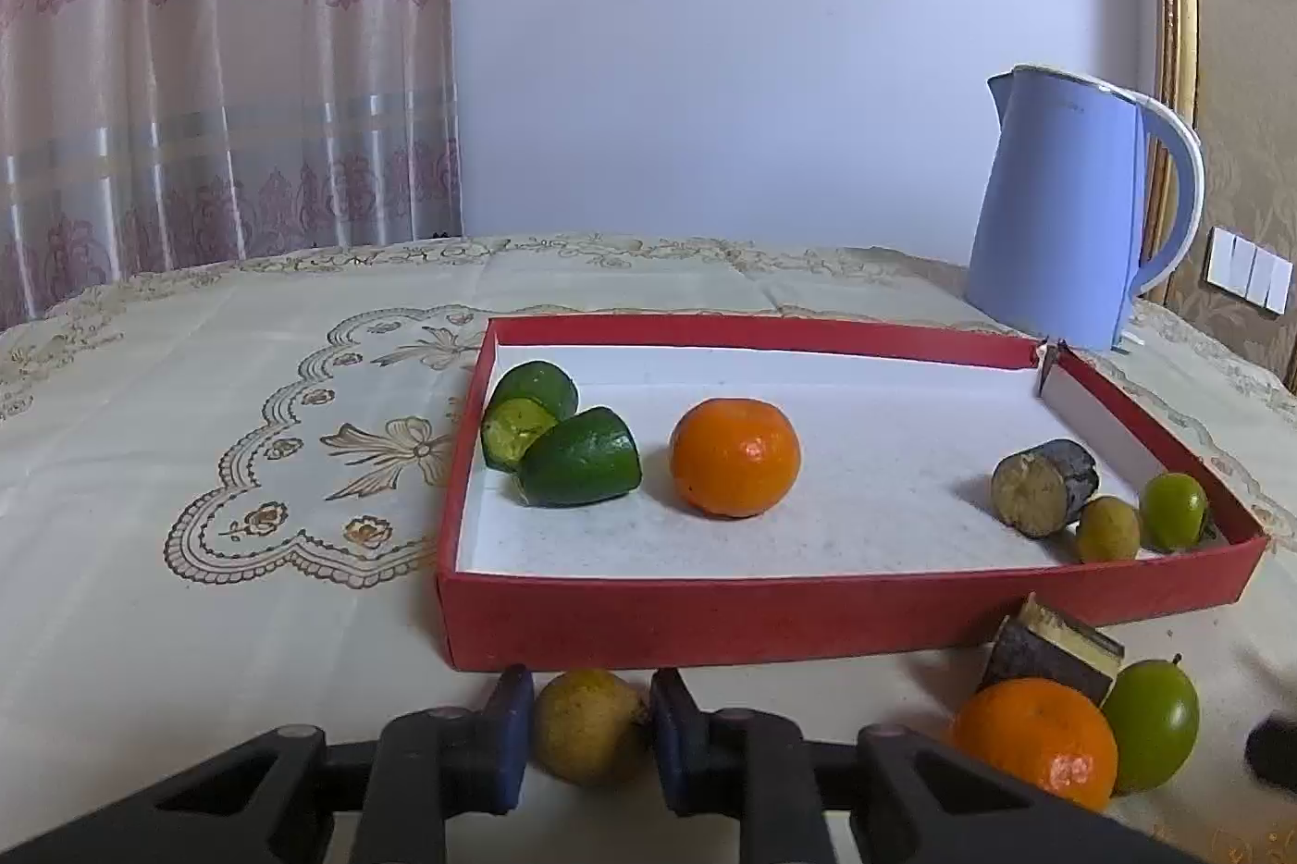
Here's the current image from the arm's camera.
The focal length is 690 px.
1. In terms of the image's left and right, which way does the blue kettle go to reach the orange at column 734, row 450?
left
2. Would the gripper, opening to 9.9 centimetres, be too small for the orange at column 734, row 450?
no
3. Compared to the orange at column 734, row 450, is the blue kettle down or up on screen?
up
